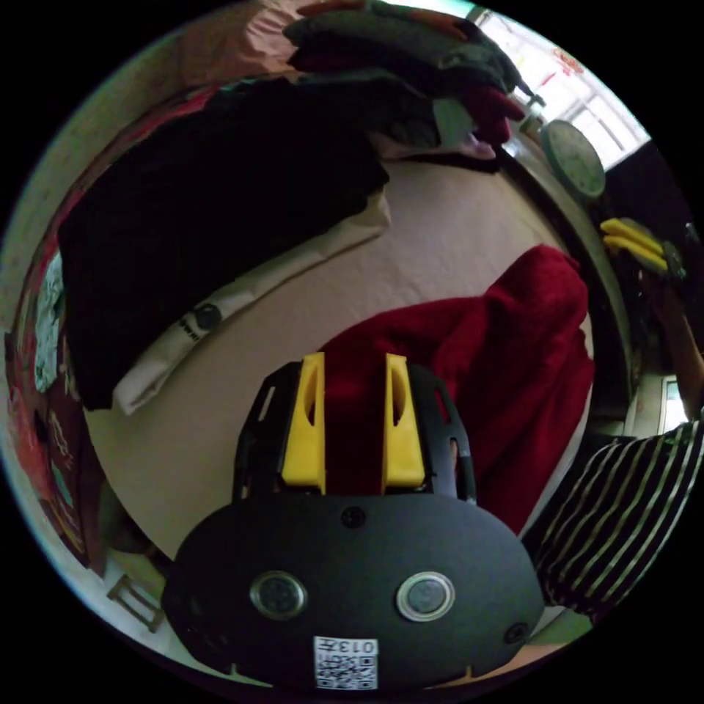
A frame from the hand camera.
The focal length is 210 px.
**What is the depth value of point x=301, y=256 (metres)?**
0.182 m.

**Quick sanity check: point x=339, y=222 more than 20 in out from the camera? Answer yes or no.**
No.

